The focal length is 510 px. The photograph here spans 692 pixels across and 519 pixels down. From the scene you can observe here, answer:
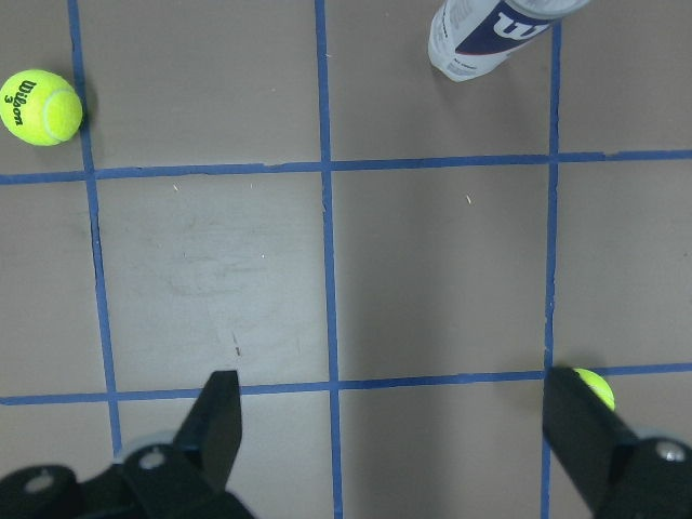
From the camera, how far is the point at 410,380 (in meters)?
0.56

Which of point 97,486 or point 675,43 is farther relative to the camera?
point 675,43

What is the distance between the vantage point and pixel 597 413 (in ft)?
0.38

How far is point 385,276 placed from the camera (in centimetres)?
53.9

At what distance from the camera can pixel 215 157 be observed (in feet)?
1.69

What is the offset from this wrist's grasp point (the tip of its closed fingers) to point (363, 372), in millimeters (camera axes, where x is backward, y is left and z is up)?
(-394, 2, -87)

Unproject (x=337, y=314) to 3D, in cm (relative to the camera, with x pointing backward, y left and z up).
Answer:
(-54.3, 1.8, -6.1)

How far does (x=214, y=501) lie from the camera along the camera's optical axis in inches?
3.14

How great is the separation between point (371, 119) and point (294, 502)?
1.409ft

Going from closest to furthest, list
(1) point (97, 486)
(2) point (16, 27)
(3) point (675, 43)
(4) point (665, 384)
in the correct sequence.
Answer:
(1) point (97, 486) → (2) point (16, 27) → (3) point (675, 43) → (4) point (665, 384)

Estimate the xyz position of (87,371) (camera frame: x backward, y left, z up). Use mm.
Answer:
(-538, 285, -122)

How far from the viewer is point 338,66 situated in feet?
1.66

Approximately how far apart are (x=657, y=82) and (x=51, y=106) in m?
0.59

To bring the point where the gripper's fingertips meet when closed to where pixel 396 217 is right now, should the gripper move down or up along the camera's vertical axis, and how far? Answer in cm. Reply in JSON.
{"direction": "up", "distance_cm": 8.0}

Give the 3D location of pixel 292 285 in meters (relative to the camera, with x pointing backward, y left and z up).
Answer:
(-0.536, 0.066, -0.030)

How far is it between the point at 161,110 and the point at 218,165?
77mm

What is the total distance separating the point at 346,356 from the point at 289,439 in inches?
4.50

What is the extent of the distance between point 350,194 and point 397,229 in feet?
0.20

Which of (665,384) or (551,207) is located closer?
(551,207)

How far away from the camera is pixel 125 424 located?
548 mm

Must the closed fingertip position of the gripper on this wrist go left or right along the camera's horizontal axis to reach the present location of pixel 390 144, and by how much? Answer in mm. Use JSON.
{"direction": "right", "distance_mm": 26}

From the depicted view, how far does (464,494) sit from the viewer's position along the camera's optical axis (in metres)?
0.58

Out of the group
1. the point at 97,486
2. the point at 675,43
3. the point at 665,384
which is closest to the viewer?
the point at 97,486

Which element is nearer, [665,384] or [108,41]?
[108,41]

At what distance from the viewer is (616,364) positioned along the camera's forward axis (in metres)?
0.57

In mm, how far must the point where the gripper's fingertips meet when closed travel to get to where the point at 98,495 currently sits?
87

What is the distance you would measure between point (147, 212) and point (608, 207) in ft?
1.59
